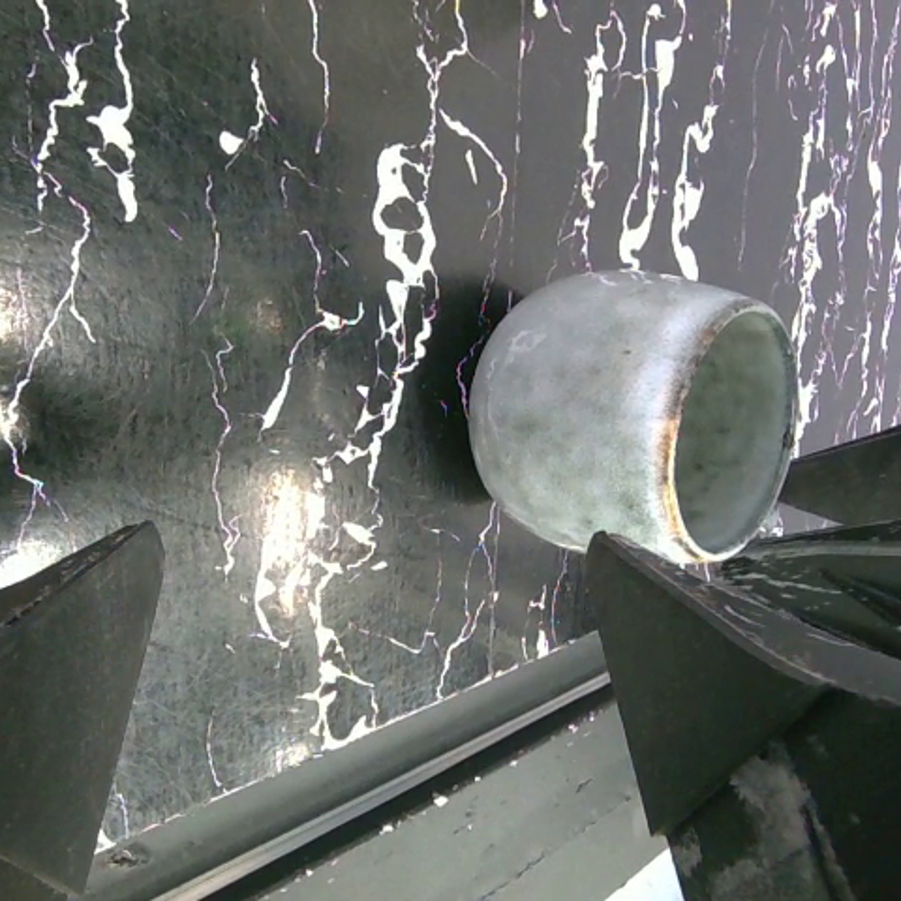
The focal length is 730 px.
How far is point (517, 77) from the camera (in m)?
0.255
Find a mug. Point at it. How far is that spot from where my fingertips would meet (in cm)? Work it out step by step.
Where the fingertips would meet: at (378, 552), depth ≈ 14.9 cm
Mug: at (629, 432), depth ≈ 20.0 cm
Ahead = object depth − fingertip depth = 20.0 − 14.9 = 5.1 cm
Right of the fingertips ≈ 6.8 cm
Down from the fingertips ≈ -2.6 cm
Straight-line distance = √(ahead² + right² + down²) = √(5.1² + 6.8² + (-2.6)²) = 8.9 cm
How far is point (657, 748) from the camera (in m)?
0.114
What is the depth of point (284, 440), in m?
0.222
